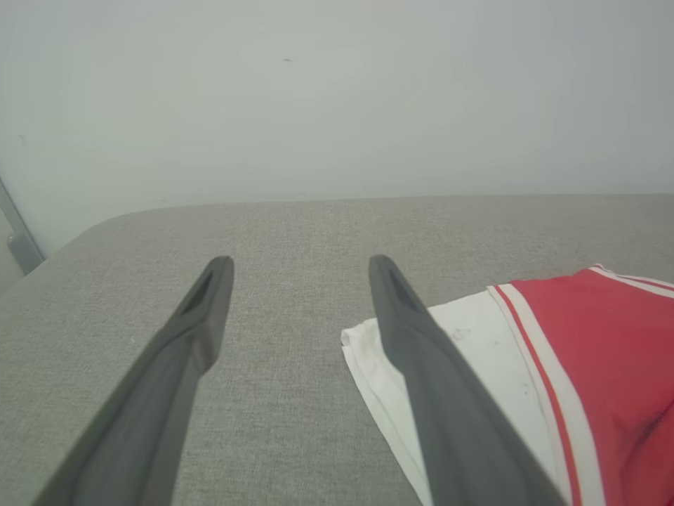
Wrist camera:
Operator: What is the distance between the camera and the point at (248, 242)? (Unit: m) A rough figure will do. Number only.
Robot: 0.36
Operator: Say the depth of the point at (154, 355). (Unit: m) A rough figure will do. Number only.
Robot: 0.07
Operator: Please report the distance between the lens and the point at (340, 476). (Unit: m) A rough figure will do. Number only.
Robot: 0.17
Operator: The point at (65, 105) is how far from the camera? (Unit: m) A rough figure will do. Number only.
Robot: 0.55
Operator: Need depth of the point at (456, 211) from the camera. (Unit: m) A rough figure will do. Number only.
Robot: 0.40
Operator: Depth reading at the point at (596, 211)? (Unit: m) A rough figure will do. Number only.
Robot: 0.39
Operator: Can you tell how far the point at (250, 444) is from the camera? (Unit: m) A rough figure will do. Number only.
Robot: 0.19
